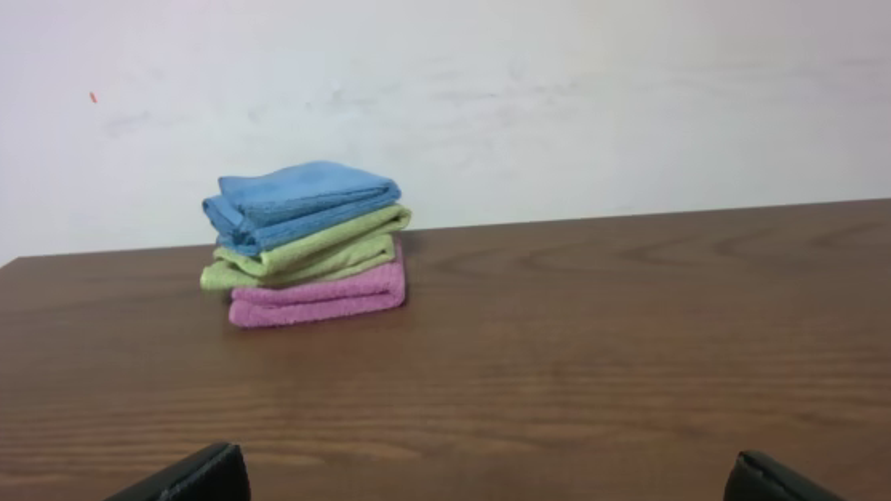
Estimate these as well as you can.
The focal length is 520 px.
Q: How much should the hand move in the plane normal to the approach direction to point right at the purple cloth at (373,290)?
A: Left by 9.9 centimeters / down by 13.7 centimeters.
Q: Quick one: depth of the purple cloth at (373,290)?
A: 47.3 centimeters.
